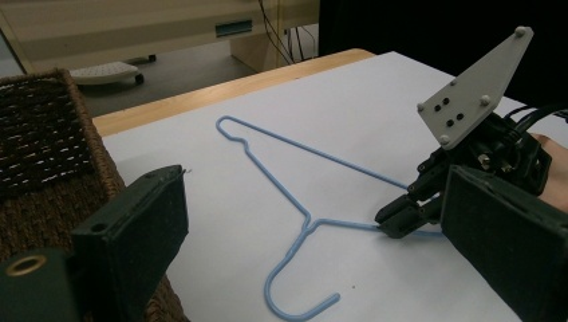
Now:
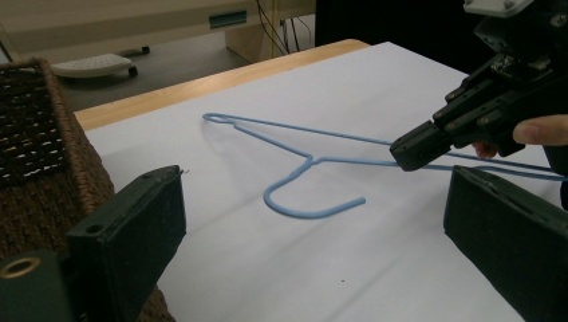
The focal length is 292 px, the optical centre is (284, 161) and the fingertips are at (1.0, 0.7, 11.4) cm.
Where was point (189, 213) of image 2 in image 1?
[191, 213]
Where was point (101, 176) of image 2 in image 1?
[119, 182]
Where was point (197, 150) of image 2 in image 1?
[207, 158]
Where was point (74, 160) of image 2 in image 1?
[101, 167]
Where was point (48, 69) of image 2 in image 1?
[70, 78]
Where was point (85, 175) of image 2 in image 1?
[112, 181]
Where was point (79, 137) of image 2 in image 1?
[101, 145]
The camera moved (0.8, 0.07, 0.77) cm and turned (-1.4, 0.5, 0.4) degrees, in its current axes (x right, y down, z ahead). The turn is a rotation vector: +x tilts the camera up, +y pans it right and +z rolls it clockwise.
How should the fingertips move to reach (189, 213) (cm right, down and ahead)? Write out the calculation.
In image 1: (191, 213)
Lens distortion: small
With the camera's turn undone = (191, 213) rotated by (1.4, -0.5, -0.4) degrees = (189, 206)
Shift in y = 206 - 213 = -7 px, too small to triangulate
Estimated depth ≈ 28.6 cm
Right of the camera = (x - centre x) · depth / focal length = (189 - 284) · 28.6 / 292 = -9.3 cm
Down from the camera = (y - centre y) · depth / focal length = (213 - 161) · 28.6 / 292 = 5.1 cm
From the fingertips = (right, down, depth) - fingertips = (-9.3, 5.1, 28.6) - (1.0, 0.7, 11.4) = (-10.3, 4.4, 17.2) cm
Between the fingers? no
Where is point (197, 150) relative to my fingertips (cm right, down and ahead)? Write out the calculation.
In image 1: (207, 158)
Lens distortion: small
With the camera's turn undone = (207, 158) rotated by (1.4, -0.5, -0.4) degrees = (204, 151)
Shift in x = 204 - 197 = 7 px, too small to triangulate
Estimated depth ≈ 35.5 cm
Right of the camera = (x - centre x) · depth / focal length = (197 - 284) · 35.5 / 292 = -10.6 cm
Down from the camera = (y - centre y) · depth / focal length = (150 - 161) · 35.5 / 292 = -1.3 cm
From the fingertips = (right, down, depth) - fingertips = (-10.6, -1.3, 35.5) - (1.0, 0.7, 11.4) = (-11.6, -2.0, 24.1) cm
Between the fingers? no
